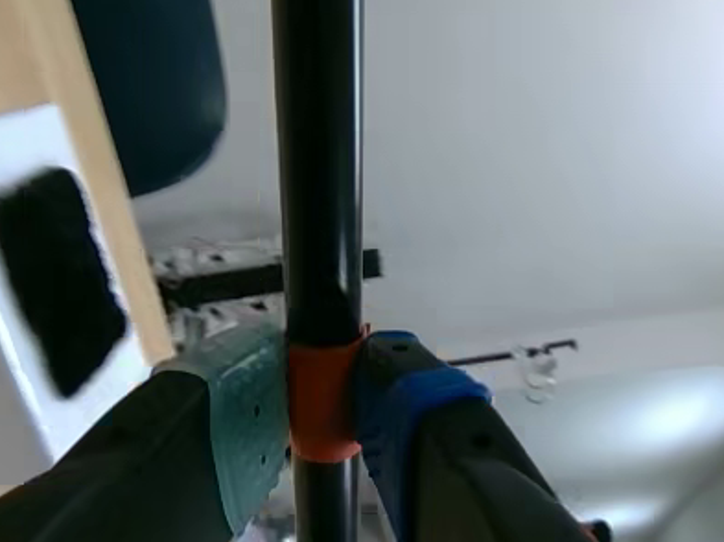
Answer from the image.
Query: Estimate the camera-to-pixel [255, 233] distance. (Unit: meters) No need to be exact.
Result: 2.1
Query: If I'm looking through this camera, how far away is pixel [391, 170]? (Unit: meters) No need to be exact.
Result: 1.8
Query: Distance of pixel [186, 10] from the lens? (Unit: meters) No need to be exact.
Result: 0.6
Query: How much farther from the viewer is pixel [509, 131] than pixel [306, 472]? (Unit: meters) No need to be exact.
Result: 1.6
